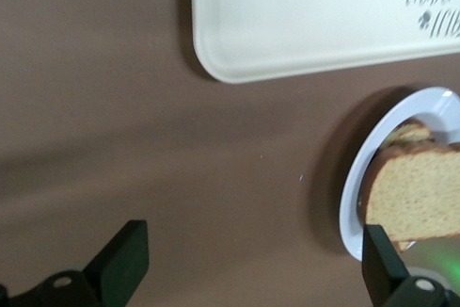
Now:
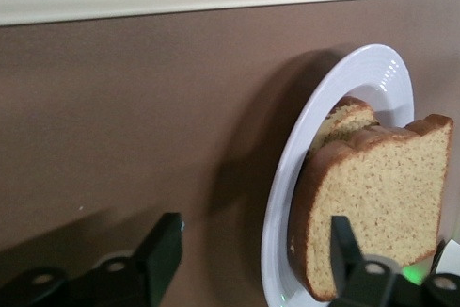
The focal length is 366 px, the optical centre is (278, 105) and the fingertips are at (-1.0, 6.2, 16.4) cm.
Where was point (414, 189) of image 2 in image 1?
[448, 186]
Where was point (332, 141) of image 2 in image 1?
[394, 145]
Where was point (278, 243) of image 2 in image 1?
[352, 198]
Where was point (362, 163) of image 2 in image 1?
[410, 161]
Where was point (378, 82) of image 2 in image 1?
[438, 112]
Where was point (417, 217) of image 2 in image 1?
[449, 205]
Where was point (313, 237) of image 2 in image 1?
[372, 198]
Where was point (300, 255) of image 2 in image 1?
[363, 207]
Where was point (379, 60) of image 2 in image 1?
[439, 98]
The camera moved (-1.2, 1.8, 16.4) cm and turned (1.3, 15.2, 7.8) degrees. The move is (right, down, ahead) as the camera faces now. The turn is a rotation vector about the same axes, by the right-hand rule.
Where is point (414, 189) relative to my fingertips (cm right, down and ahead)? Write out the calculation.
Same point in image 1: (448, 186)
Lens distortion: small
Without the rotation = (448, 186) rotated by (-1.3, -15.2, -7.8) degrees = (350, 172)
Shift in x = 350 − 414 = -64 px
Pixels from centre = 350 − 278 = 72 px
Depth = (focal length × move right − pixels from centre × move ahead) / shift = (366 × (-1.2) − 72 × 16.4) / (-64) = (-439.2 − 1180.8) / (-64) = -1620 / (-64) = 25.3 cm
Right of the camera = (x − centre x) × depth / focal length = (414 − 278) × 25.3 / 366 = 9.4 cm
Down from the camera = (y − centre y) × depth / focal length = (189 − 105) × 25.3 / 366 = 5.8 cm
Offset = (right, down, depth) − fingertips = (9.4, 5.8, 25.3) − (-1.0, 6.2, 16.4) = (10.4, -0.4, 8.9) cm
Between the fingers? no
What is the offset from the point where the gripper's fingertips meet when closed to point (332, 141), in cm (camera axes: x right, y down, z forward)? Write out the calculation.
Same point in image 1: (394, 145)
Lens distortion: small
Without the rotation = (394, 145) rotated by (-1.3, -15.2, -7.8) degrees = (298, 142)
Shift in x = 298 − 332 = -34 px
Pixels from centre = 298 − 278 = 20 px
Depth = (focal length × move right − pixels from centre × move ahead) / shift = (366 × (-1.2) − 20 × 16.4) / (-34) = (-439.2 − 328) / (-34) = -767.2 / (-34) = 22.6 cm
Right of the camera = (x − centre x) × depth / focal length = (332 − 278) × 22.6 / 366 = 3.3 cm
Down from the camera = (y − centre y) × depth / focal length = (141 − 105) × 22.6 / 366 = 2.2 cm
Offset = (right, down, depth) − fingertips = (3.3, 2.2, 22.6) − (-1.0, 6.2, 16.4) = (4.3, -4.0, 6.2) cm
Between the fingers? no
